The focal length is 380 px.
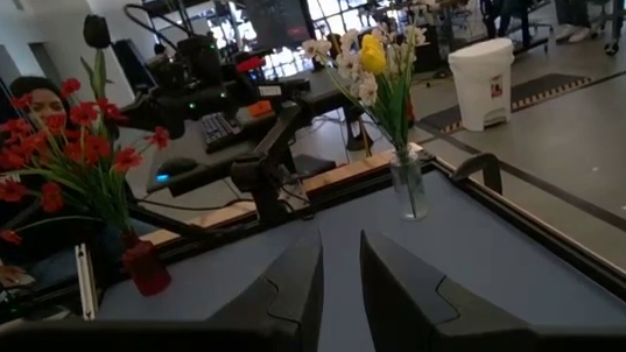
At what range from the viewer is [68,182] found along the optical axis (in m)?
0.586

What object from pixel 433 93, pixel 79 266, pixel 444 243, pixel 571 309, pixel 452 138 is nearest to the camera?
pixel 571 309

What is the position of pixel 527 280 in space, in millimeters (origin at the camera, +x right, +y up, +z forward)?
(281, -137, 496)

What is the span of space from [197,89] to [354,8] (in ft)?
14.271

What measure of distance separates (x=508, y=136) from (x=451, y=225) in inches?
100.64

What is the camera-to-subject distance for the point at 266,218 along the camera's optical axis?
795 mm

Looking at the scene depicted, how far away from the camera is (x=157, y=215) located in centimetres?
75.3

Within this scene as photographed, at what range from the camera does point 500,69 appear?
2.843m

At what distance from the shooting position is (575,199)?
6.550 feet

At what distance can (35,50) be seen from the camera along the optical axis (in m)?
4.864

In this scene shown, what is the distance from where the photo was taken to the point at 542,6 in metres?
4.587

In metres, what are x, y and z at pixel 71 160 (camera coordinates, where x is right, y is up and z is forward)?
(-0.378, 0.025, 0.582)

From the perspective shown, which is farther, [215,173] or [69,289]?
[215,173]

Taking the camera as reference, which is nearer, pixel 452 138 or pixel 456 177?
pixel 456 177

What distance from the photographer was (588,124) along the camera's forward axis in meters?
2.683

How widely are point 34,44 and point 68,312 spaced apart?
18.088 ft

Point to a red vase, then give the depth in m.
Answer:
[147, 267], 0.684 m

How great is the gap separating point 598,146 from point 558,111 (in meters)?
0.692
